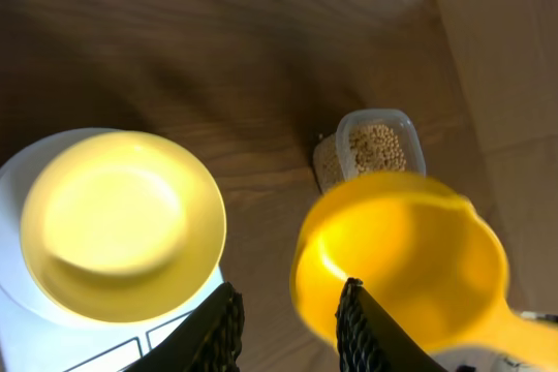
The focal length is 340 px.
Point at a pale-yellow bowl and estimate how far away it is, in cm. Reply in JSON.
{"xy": [122, 218], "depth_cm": 24.0}
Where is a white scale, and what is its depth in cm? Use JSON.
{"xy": [51, 341], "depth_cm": 21.6}
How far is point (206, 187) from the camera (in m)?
0.248
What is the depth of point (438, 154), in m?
0.671
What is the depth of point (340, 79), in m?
0.507
